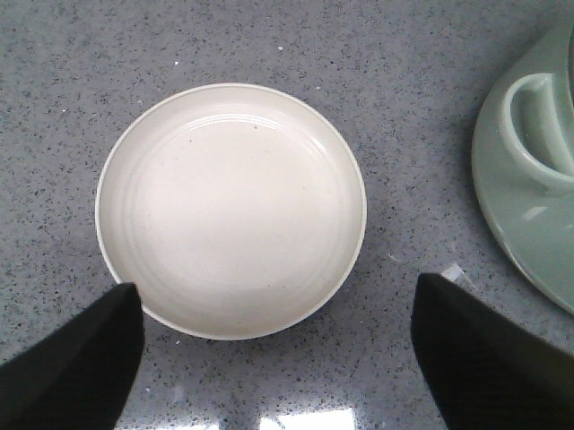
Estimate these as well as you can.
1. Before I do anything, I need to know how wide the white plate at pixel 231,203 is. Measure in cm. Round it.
Roughly 20 cm.
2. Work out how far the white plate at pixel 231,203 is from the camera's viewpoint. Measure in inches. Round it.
14 in.
